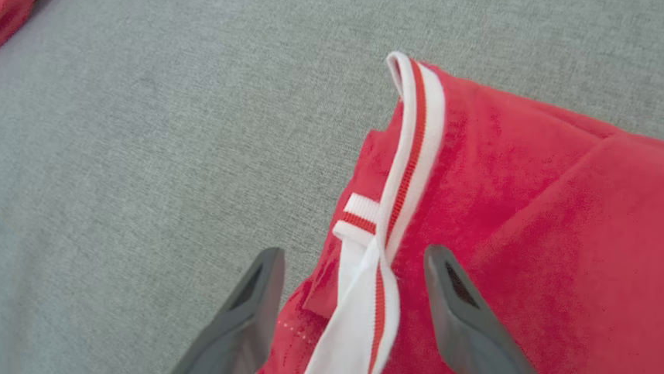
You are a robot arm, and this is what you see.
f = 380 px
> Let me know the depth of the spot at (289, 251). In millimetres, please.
About 162 mm
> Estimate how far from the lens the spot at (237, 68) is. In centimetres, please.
About 21.9 cm
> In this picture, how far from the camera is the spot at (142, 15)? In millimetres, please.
About 279 mm
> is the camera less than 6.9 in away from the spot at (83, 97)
Nope
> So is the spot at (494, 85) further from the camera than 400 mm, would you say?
Nope
